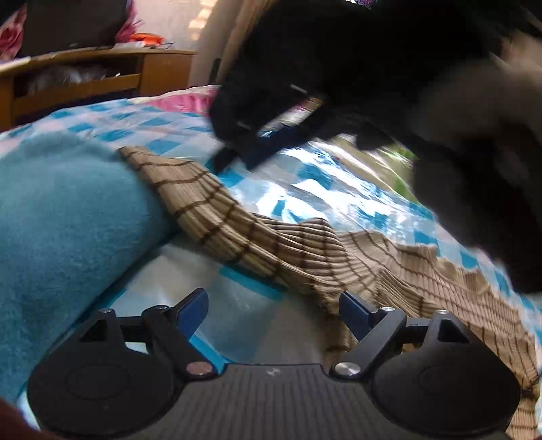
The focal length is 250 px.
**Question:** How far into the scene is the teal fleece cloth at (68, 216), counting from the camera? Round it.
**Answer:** Maybe 0.12 m.

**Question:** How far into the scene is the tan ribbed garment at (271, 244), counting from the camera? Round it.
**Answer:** Maybe 0.22 m.

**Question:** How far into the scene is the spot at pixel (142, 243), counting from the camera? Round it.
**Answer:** Maybe 0.18 m.

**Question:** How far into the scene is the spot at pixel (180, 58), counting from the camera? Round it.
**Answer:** Maybe 1.02 m.

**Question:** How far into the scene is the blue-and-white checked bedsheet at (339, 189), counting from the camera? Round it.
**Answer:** Maybe 0.40 m.

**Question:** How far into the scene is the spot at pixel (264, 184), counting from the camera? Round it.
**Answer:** Maybe 0.33 m.

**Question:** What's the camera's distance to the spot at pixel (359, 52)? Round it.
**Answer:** The depth is 0.06 m.

